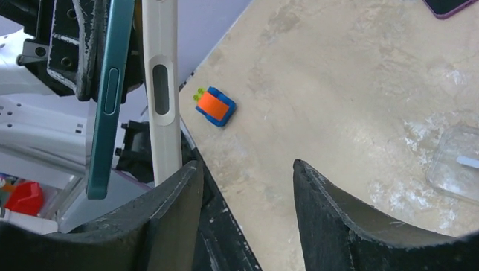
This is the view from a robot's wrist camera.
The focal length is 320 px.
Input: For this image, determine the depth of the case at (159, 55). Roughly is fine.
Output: approximately 5 inches
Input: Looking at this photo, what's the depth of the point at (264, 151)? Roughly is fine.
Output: approximately 21 inches
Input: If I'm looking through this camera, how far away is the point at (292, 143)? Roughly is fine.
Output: approximately 19 inches
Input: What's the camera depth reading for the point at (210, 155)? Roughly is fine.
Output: approximately 24 inches
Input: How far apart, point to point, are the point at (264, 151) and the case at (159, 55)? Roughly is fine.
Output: approximately 16 inches
